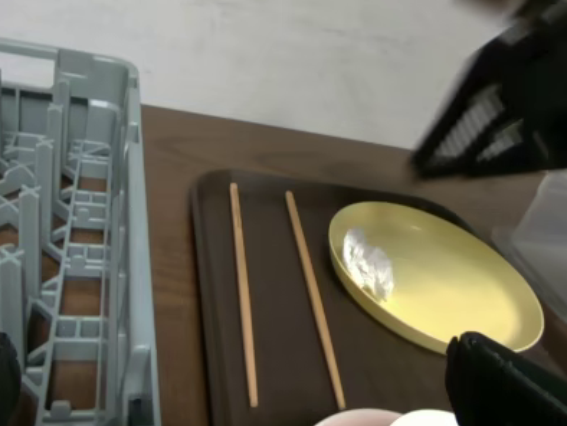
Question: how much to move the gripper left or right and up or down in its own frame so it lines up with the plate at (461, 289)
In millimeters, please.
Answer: Right: 204 millimeters and down: 183 millimeters.

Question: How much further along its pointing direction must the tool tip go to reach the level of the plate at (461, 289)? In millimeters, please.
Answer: 262 millimeters.

